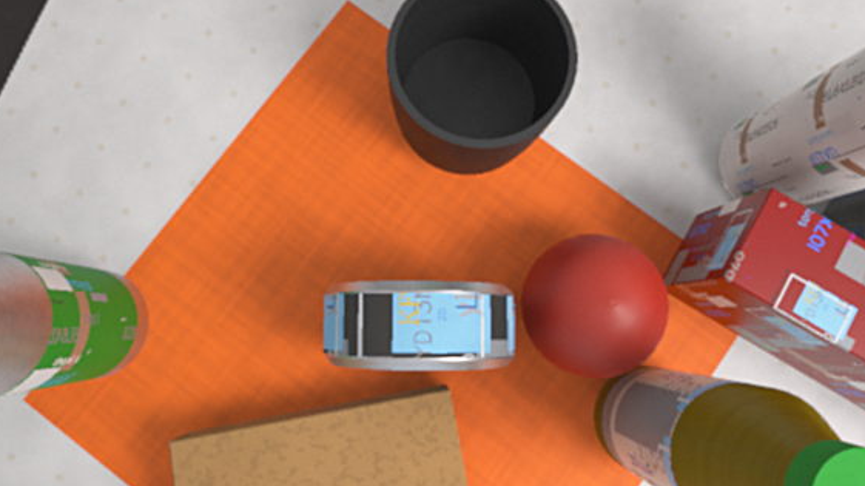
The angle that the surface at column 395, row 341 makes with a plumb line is 76°.
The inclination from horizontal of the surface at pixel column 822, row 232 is 0°.
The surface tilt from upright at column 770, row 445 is 22°.
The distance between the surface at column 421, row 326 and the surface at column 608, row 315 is 81 mm.
